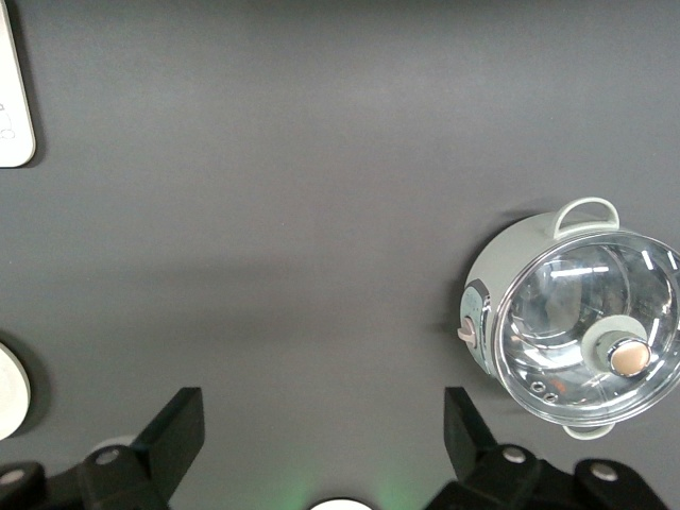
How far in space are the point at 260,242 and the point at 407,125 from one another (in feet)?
0.822

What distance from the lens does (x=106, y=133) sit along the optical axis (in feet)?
1.744

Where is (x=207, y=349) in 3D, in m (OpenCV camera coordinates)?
(-0.201, 0.138, 0.611)

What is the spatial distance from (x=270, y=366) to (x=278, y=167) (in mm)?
294

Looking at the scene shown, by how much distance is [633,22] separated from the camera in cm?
50.1

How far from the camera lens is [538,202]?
1.829 feet

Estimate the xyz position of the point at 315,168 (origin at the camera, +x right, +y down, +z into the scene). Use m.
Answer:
(-0.037, -0.117, 0.545)

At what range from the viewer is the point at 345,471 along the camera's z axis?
26.27 inches

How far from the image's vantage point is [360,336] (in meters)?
0.607

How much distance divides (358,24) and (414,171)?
0.633 ft

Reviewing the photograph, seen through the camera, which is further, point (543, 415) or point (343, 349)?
point (343, 349)

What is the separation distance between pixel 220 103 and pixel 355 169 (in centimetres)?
19.2

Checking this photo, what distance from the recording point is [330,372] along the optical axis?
0.622 m

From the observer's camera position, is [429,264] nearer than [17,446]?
Yes

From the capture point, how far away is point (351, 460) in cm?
66.3

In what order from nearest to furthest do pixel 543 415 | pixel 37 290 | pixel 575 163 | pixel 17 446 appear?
pixel 543 415 → pixel 575 163 → pixel 37 290 → pixel 17 446

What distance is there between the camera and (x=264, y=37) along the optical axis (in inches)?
19.84

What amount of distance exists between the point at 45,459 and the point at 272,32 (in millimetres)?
737

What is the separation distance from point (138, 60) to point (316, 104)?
0.228 m

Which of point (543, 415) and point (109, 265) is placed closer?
point (543, 415)

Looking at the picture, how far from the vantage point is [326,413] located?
64.0 cm

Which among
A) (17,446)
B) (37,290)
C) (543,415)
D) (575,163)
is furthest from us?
(17,446)

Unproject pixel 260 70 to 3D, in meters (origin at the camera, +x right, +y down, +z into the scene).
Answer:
(-0.103, -0.234, 0.513)
